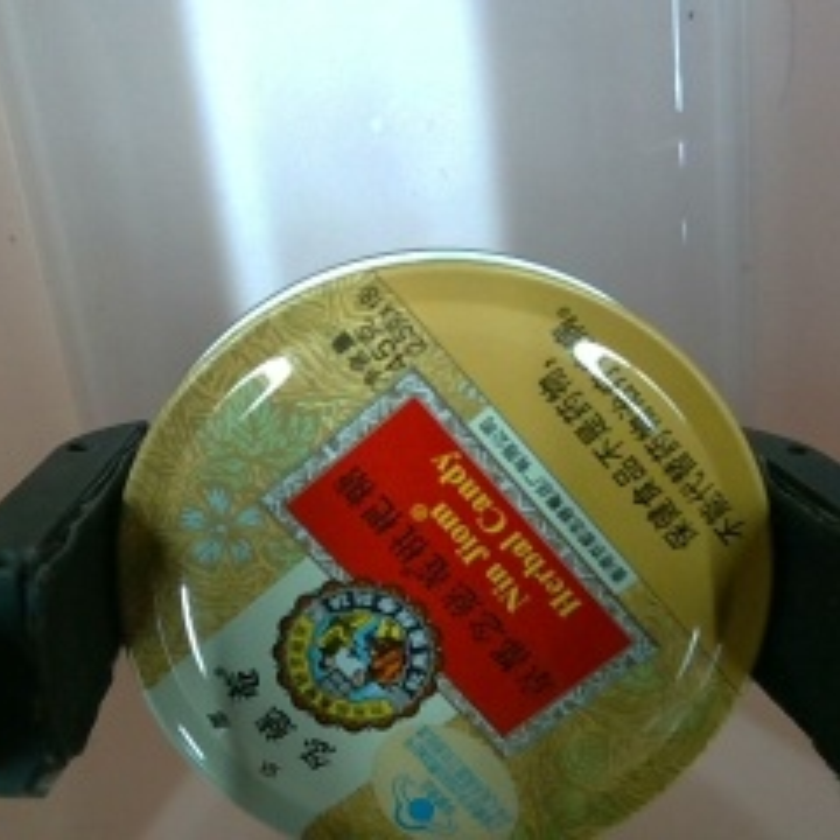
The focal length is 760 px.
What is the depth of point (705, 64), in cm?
14.3
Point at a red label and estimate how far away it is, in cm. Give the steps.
Location: (404, 512)
Edge pixels: (351, 451), (564, 691)
Size in pixels = √((564 − 351)² + (691 − 451)²) = 321 px
Real size ≈ 3.0 cm
Distance = focal length × real size ÷ size in pixels = 760 × 3.0 ÷ 321 = 7.1 cm
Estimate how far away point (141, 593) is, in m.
0.075
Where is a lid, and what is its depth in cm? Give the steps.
Location: (446, 533)
Edge pixels: (124, 544), (768, 544)
Size in pixels = 768 − 124 = 644 px
Real size ≈ 6.2 cm
Distance = focal length × real size ÷ size in pixels = 760 × 6.2 ÷ 644 = 7.3 cm
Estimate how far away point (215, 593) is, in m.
0.072
